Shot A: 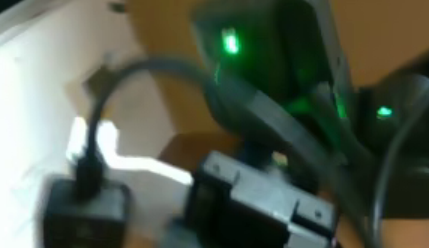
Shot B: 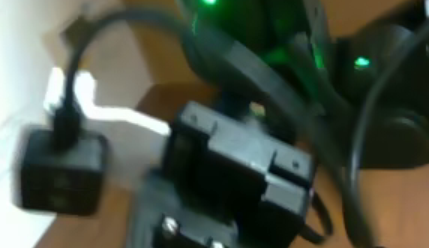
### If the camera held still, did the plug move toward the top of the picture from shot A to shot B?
Yes.

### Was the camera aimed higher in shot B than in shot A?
No.

